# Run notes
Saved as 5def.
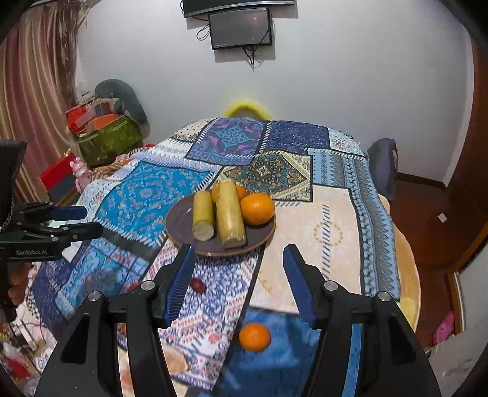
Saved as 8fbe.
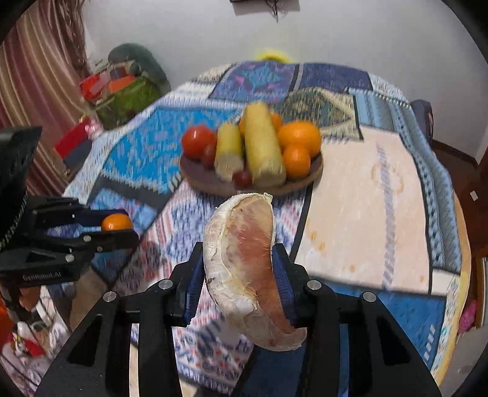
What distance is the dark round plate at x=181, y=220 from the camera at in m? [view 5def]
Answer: 0.338 metres
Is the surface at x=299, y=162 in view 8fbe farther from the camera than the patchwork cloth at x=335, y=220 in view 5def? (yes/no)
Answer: no
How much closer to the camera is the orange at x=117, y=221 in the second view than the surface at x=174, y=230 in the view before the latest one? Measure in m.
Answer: 0.160 metres
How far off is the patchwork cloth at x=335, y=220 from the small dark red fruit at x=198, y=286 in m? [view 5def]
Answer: 0.262 metres
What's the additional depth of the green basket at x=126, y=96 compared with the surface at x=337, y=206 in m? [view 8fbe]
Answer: 0.907 metres
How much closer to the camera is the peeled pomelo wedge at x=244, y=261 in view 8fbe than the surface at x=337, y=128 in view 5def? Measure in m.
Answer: 1.121 metres
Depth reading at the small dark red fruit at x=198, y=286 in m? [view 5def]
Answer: 0.241 metres
